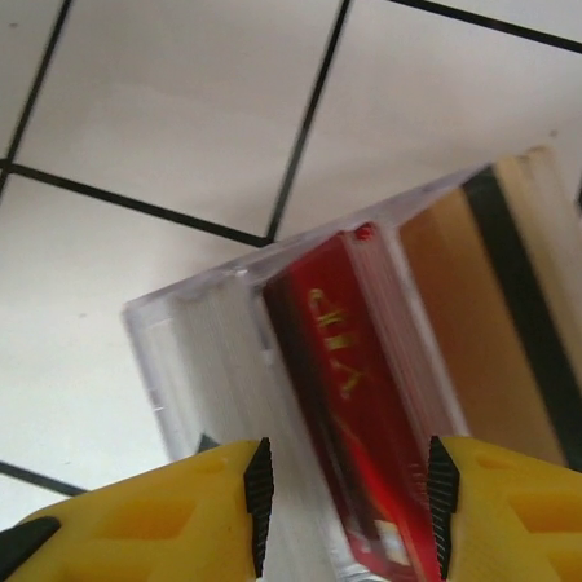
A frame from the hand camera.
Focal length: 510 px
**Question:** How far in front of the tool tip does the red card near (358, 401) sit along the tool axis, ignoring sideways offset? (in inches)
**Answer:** ~0.9 in.

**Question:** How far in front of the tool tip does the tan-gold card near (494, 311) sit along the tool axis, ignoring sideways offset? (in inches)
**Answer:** ~0.9 in.

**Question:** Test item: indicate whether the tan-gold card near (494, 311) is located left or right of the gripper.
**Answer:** Right.

